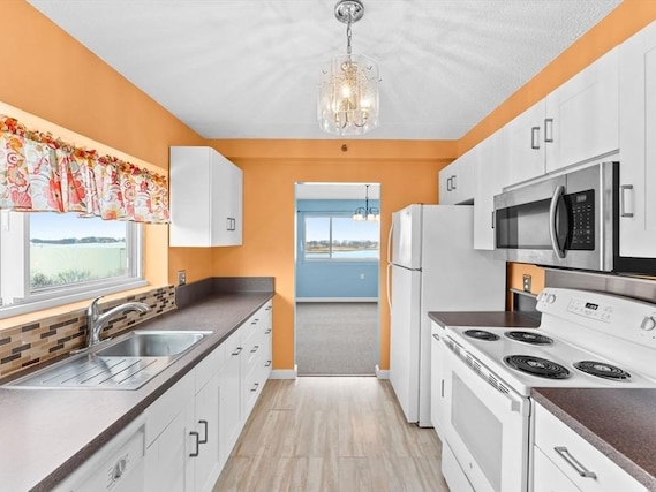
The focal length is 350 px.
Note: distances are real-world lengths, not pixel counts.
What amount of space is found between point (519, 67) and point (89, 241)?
2.80 metres

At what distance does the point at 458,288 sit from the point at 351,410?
1.36 metres

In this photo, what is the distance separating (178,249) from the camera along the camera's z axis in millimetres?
2898

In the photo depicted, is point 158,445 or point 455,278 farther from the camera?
point 455,278

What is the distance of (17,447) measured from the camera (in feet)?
3.01

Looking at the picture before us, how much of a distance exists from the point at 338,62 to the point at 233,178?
1984 millimetres

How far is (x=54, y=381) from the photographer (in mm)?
1354

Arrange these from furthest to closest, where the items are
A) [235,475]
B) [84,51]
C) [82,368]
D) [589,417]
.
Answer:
[235,475] > [84,51] > [82,368] > [589,417]

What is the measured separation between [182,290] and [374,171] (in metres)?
2.13

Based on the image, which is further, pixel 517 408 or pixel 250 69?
pixel 250 69

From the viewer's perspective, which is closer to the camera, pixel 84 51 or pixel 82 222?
pixel 84 51

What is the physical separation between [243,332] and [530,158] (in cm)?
205

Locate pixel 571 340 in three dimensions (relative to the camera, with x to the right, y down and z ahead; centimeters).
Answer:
(119, 46, 167)

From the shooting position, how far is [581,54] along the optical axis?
67.5 inches

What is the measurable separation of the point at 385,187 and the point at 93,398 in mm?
2956

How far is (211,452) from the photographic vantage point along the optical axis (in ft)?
6.16

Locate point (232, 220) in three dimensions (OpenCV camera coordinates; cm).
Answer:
(-87, -23, 322)

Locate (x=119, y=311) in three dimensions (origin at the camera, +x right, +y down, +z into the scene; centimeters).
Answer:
(-105, 33, 179)

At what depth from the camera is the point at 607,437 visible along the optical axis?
87 centimetres

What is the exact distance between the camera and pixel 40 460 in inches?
34.1

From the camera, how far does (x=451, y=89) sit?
90.6 inches

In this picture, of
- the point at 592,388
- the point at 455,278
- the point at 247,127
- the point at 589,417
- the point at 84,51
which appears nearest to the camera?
the point at 589,417

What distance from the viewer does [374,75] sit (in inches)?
69.2
